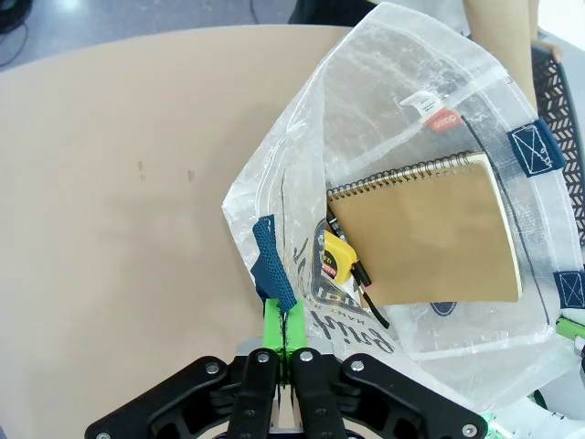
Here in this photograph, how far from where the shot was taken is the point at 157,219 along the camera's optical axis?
0.344 metres

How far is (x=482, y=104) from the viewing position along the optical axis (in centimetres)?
18.4

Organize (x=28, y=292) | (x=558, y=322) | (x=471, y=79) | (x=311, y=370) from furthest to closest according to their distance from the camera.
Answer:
1. (x=28, y=292)
2. (x=558, y=322)
3. (x=471, y=79)
4. (x=311, y=370)

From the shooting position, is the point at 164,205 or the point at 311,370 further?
the point at 164,205

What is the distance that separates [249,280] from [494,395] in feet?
0.924

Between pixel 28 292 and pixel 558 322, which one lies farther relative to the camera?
pixel 28 292

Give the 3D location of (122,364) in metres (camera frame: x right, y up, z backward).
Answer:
(-0.196, -0.163, -0.326)

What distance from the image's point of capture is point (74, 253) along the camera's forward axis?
0.320 meters

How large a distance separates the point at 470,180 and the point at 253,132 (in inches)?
9.51

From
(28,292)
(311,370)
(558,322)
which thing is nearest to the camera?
(311,370)

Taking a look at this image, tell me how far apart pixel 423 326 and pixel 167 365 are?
0.964ft

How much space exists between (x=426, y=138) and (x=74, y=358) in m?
0.434

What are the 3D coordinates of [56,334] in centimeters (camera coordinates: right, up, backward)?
(-27.9, -13.1, -30.8)

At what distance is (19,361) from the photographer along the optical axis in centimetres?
29.1

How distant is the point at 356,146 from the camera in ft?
0.969

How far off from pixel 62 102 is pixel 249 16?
1236 millimetres

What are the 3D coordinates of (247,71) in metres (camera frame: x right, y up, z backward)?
(-0.054, 0.183, -0.369)

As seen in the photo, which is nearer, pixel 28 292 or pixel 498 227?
pixel 498 227

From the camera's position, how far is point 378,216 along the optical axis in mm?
305

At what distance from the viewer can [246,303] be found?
362 millimetres

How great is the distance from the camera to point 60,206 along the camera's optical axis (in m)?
0.317

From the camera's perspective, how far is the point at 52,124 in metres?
0.315

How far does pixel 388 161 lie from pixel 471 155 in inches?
3.27
